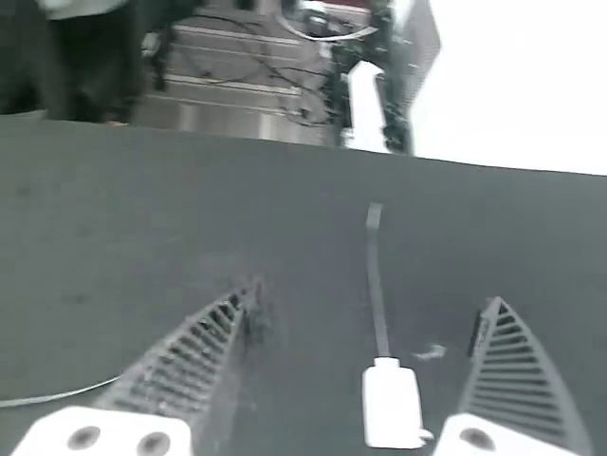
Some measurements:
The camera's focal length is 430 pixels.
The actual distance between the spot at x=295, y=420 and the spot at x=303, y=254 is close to 0.116 m.
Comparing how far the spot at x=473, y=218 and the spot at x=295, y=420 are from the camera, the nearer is the spot at x=295, y=420.
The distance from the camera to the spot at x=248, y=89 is 1.308 m.
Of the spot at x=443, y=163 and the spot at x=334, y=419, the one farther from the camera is the spot at x=443, y=163.
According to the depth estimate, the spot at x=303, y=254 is 0.333 m from the camera.
